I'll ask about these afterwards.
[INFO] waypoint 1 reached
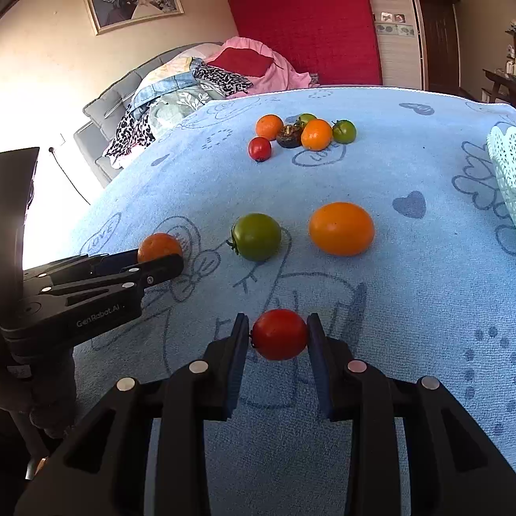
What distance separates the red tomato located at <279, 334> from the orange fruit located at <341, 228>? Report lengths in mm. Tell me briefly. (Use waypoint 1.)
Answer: Best guess: 80 mm.
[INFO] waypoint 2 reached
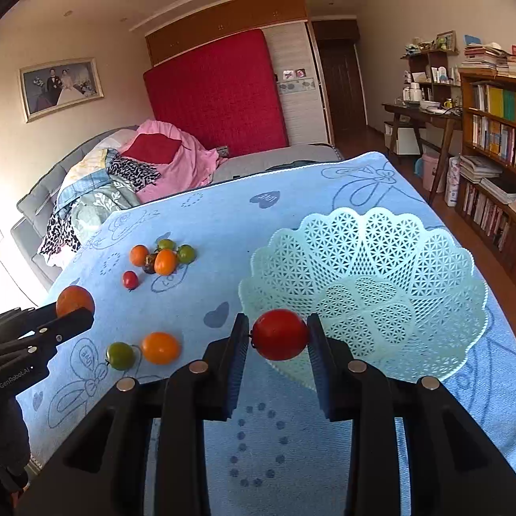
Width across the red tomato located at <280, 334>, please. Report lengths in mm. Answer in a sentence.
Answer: I'd say 27 mm.
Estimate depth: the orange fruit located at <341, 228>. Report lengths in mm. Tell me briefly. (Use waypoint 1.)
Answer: Roughly 151 mm.
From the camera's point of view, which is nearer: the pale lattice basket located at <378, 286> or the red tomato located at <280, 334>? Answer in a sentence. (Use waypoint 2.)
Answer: It's the red tomato.
